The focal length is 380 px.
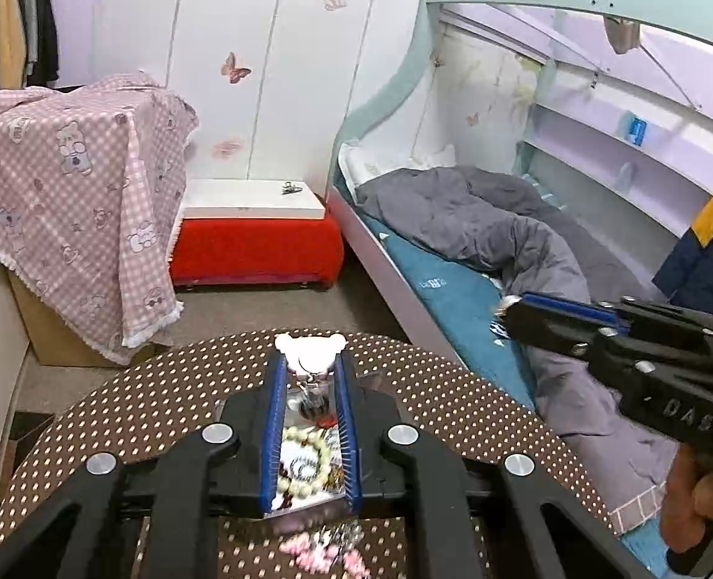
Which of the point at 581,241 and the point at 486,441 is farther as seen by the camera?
the point at 581,241

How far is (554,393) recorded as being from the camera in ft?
2.423

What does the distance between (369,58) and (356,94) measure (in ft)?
0.591

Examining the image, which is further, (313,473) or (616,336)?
(313,473)

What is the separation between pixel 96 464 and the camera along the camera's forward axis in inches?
2.40

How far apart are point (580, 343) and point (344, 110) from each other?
1667 mm

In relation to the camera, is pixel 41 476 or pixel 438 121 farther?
pixel 438 121

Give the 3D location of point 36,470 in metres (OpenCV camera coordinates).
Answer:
(-0.256, 0.158, 0.203)

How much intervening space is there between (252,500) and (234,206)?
1420 mm

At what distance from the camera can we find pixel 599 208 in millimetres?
1616

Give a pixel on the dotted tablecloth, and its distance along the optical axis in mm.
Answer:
(160,399), 312 mm

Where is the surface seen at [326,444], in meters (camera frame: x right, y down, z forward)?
(-0.024, 0.135, 0.313)

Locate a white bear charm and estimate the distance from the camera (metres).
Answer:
[310,346], 0.130 metres

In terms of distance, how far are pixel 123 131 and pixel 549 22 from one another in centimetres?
217.2

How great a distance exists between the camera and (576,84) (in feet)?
5.321

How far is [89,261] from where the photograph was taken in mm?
800

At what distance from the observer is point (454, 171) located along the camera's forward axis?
1.605 m

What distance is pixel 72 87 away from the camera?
0.971m

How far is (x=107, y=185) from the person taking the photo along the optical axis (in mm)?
729
